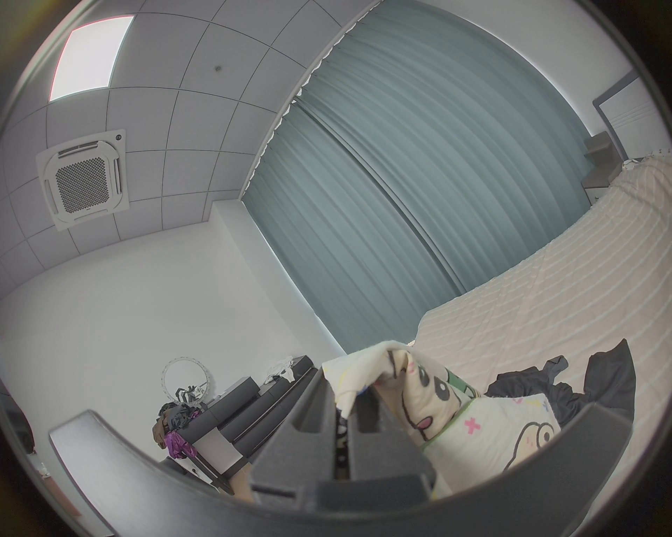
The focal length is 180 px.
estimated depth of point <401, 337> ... 177.6 cm
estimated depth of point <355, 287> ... 189.7 cm
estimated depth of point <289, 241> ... 219.5 cm
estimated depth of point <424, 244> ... 138.7 cm
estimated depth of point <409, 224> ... 140.6 cm
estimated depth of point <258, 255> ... 221.1 cm
